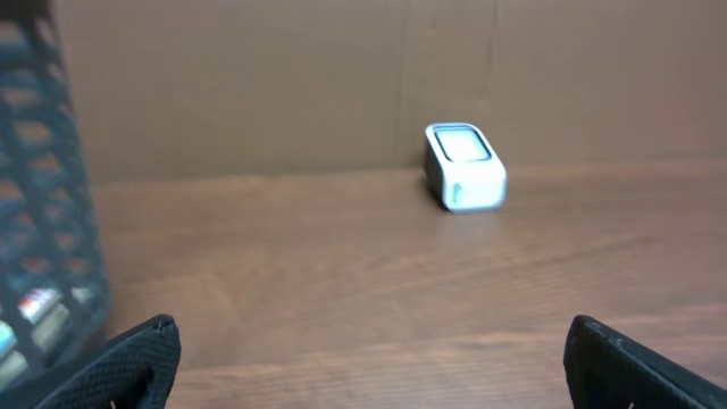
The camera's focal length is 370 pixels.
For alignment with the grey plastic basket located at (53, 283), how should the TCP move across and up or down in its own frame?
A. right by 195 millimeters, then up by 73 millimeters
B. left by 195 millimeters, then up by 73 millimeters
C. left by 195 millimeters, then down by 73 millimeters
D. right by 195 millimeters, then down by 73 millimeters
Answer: C. left by 195 millimeters, then down by 73 millimeters
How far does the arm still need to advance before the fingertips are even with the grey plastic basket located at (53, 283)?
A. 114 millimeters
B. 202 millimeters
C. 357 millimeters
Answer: A. 114 millimeters
